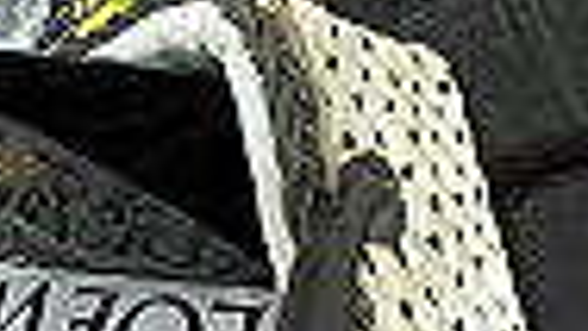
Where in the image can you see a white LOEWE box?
(9, 327)

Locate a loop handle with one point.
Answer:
(334, 277)

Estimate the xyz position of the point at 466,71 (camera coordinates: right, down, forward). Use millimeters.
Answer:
(252, -140, 875)

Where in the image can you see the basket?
(428,202)

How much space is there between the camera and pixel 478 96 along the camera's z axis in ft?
2.84

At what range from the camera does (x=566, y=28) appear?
0.81 metres

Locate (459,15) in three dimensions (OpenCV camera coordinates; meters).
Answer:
(0.245, -0.226, 0.883)

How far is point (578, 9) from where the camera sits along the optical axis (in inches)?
31.57

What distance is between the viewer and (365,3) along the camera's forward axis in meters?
0.74

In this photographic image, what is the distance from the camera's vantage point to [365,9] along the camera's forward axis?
29.17 inches

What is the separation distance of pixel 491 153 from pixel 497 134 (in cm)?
2.8

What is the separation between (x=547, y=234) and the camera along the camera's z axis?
1.807 ft

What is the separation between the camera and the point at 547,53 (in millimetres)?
820

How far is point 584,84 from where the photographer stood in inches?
31.22
